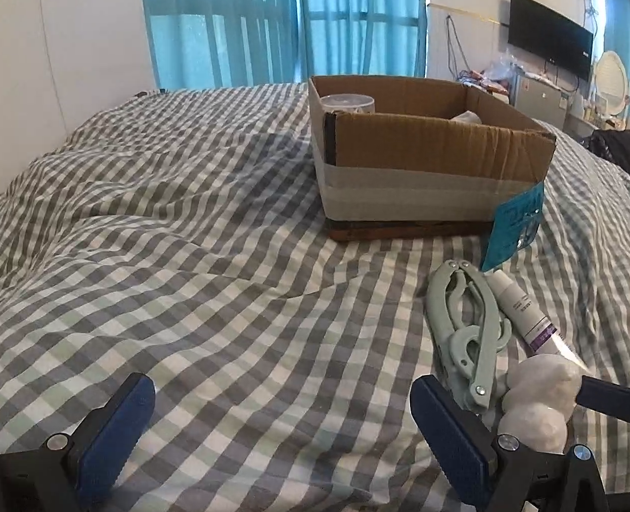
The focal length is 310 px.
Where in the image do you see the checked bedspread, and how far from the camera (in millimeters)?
(141,244), 210 millimeters

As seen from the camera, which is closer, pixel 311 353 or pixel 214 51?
pixel 311 353

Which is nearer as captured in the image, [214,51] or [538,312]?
[538,312]

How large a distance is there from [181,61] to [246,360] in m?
1.13

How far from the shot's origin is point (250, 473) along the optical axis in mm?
100

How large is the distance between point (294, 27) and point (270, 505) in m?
2.40

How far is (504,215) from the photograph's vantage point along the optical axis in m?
0.21

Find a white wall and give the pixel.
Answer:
(15, 68)

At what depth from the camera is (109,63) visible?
1.665 ft

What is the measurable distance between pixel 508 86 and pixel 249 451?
219.9 cm

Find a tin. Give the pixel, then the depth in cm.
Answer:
[347,103], 29.8 cm

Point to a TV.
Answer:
(552, 35)

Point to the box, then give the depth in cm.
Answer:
[424, 169], 22.0 cm

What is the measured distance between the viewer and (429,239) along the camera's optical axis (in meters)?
0.26

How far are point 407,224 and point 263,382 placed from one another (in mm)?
179

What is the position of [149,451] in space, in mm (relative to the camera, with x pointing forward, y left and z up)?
(86, 60, -71)

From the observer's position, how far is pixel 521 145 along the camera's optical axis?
0.20 metres

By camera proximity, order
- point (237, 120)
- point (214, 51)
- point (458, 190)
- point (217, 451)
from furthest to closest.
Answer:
1. point (214, 51)
2. point (237, 120)
3. point (458, 190)
4. point (217, 451)

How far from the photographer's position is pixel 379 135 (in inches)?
8.00

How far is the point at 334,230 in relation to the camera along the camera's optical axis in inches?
10.22

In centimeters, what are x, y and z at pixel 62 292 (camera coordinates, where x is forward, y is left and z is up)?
(12.8, 13.6, -1.7)

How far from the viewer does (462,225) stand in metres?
0.26
